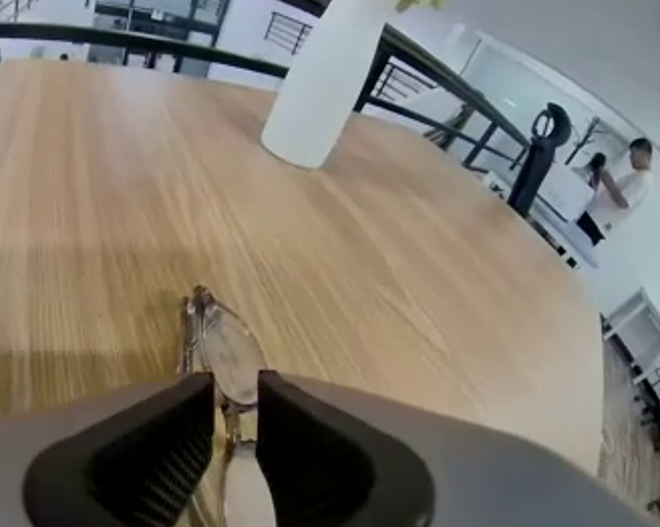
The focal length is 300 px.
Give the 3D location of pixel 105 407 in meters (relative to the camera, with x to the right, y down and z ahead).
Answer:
(-0.056, 0.041, 0.063)

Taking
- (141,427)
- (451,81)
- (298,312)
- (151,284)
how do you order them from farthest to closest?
(451,81)
(298,312)
(151,284)
(141,427)

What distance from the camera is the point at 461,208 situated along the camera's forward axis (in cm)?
59.5

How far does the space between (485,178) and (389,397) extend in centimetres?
183.4

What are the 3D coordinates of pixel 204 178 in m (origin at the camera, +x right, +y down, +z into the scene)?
(-0.113, -0.079, 0.254)

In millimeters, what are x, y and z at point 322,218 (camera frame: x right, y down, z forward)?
(-6, -45, 307)

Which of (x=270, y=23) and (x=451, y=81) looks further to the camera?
(x=270, y=23)

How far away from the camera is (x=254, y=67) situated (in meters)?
0.634

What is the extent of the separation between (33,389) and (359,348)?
0.191m

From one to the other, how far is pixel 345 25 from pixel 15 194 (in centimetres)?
34.7

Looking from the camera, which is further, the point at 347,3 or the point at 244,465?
the point at 347,3

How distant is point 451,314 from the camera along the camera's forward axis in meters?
0.306

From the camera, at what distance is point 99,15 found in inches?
118.05

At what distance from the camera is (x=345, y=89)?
1.025 ft

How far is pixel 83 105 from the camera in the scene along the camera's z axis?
23.2cm

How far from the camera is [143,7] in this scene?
131.39 inches

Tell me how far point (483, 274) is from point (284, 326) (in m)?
0.328

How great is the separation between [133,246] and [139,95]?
11.18 inches

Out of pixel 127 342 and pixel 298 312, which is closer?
pixel 127 342

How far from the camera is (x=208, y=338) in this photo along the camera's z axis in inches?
5.90

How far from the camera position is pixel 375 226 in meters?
0.352

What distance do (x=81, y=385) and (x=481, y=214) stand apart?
2.332 feet

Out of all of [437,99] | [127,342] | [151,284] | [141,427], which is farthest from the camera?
[437,99]
